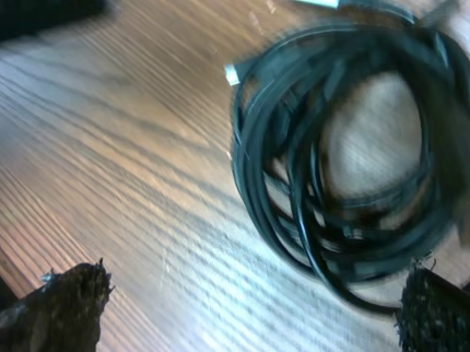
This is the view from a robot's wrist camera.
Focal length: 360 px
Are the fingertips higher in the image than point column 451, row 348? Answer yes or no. Yes.
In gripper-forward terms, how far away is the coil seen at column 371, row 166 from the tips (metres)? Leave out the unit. 0.08
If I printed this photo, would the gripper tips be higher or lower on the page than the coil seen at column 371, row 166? Lower.
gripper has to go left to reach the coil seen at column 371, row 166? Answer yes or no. No.
